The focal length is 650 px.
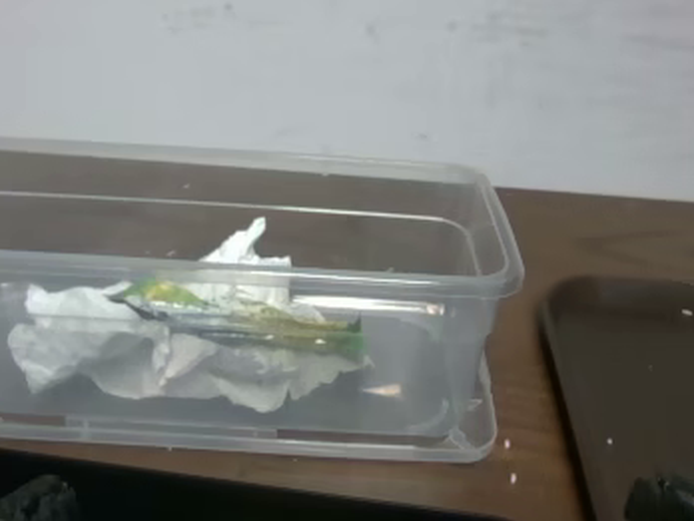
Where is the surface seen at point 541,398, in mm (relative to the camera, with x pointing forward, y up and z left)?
(360, -77, -109)

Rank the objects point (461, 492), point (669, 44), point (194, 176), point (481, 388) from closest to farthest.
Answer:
1. point (461, 492)
2. point (481, 388)
3. point (194, 176)
4. point (669, 44)

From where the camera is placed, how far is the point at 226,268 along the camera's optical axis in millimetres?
270

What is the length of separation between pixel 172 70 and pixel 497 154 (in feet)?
0.998

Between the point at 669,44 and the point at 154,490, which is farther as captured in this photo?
the point at 669,44

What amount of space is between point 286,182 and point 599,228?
0.297m

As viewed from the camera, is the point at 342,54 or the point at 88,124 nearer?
the point at 342,54

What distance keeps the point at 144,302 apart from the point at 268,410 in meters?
0.081

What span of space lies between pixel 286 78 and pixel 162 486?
41.3 centimetres

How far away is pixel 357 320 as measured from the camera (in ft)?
0.927

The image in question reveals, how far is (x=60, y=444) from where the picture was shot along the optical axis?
0.312 meters

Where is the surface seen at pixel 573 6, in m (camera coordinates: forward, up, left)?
(0.535, 0.208, -0.187)

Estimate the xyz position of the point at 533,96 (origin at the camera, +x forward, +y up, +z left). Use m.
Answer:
(0.574, 0.144, -0.165)

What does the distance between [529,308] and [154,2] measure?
400 millimetres

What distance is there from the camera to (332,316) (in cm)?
28.2

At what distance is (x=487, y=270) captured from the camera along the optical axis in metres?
0.303

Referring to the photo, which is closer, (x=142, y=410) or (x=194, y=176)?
(x=142, y=410)

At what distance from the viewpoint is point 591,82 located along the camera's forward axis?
565 mm

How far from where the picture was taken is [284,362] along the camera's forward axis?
11.73 inches

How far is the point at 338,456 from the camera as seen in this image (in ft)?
1.030

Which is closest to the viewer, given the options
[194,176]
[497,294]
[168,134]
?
[497,294]

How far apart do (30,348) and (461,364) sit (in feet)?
0.654

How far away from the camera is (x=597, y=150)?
0.593 m
